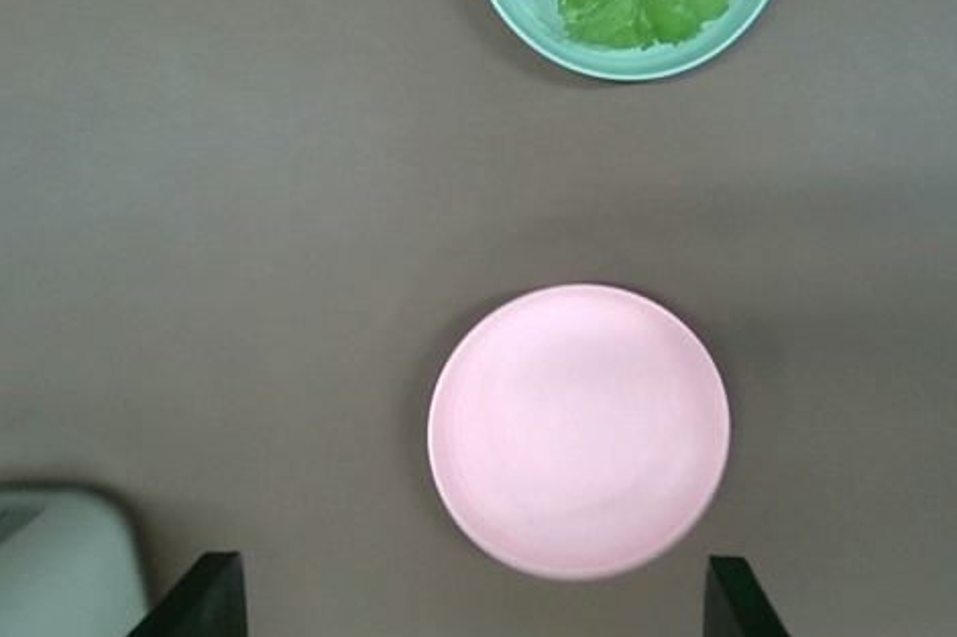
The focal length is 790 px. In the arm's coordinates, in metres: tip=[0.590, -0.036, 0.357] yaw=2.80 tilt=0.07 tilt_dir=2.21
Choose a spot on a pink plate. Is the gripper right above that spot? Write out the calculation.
Pink plate: at (579, 430)
Where the gripper would land: (475, 334)
Gap right in the picture ≈ 0.069 m
Gap up in the picture ≈ -0.072 m
Picture right, in the arm's axes = (cos(yaw), sin(yaw)) = (cos(2.80), sin(2.80)) = (-0.942, 0.335)
Picture up, in the arm's axes = (-sin(yaw), cos(yaw)) = (-0.335, -0.942)
Move = gap right · picture right + gap up · picture up = 0.069 · (-0.942, 0.335) + (-0.072) · (-0.335, -0.942) = (-0.041, 0.091) m
Goal = tip + move = (0.590, -0.036) + (-0.041, 0.091) = (0.549, 0.055) m
Distance to move = √((-0.041)² + 0.091²) = 0.100 m
Lined up (within 0.02 m)? 0.100 ≥ 0.02, so no
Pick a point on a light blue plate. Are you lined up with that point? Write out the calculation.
Light blue plate: at (524, 1)
Where the gripper would land: (475, 334)
Gap right in the picture ≈ 0.034 m
Gap up in the picture ≈ 0.208 m
Picture right, in the arm's axes = (cos(yaw), sin(yaw)) = (cos(2.80), sin(2.80)) = (-0.942, 0.335)
Picture up, in the arm's axes = (-sin(yaw), cos(yaw)) = (-0.335, -0.942)
Move = gap right · picture right + gap up · picture up = 0.034 · (-0.942, 0.335) + 0.208 · (-0.335, -0.942) = (-0.102, -0.185) m
Goal = tip + move = (0.590, -0.036) + (-0.102, -0.185) = (0.488, -0.221) m
Distance to move = √((-0.102)² + (-0.185)²) = 0.211 m
Lined up (within 0.02 m)? 0.211 ≥ 0.02, so no
